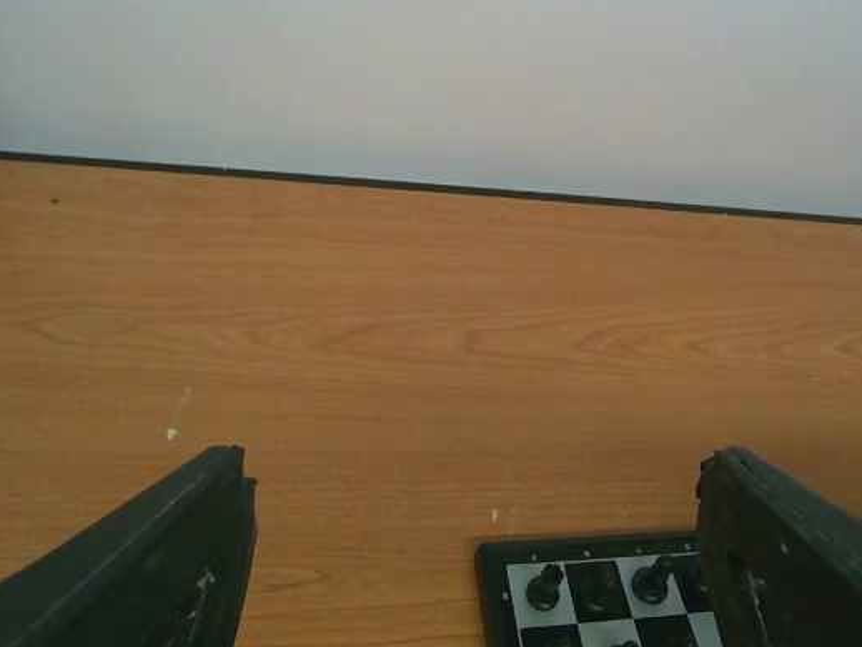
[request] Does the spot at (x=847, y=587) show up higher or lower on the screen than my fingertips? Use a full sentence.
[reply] The spot at (x=847, y=587) is lower in the photo.
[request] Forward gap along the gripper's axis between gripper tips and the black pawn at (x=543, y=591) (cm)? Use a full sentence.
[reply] Looking down the gripper's axis, the fingertips are behind the black pawn at (x=543, y=591) by 16.7 centimetres.
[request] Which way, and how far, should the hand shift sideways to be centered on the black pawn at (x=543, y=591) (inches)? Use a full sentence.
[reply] The TCP must translate sideways to align with the black pawn at (x=543, y=591), by 1.4 inches right.
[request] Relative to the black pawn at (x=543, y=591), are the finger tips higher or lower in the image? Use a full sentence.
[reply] The finger tips are higher in the image.
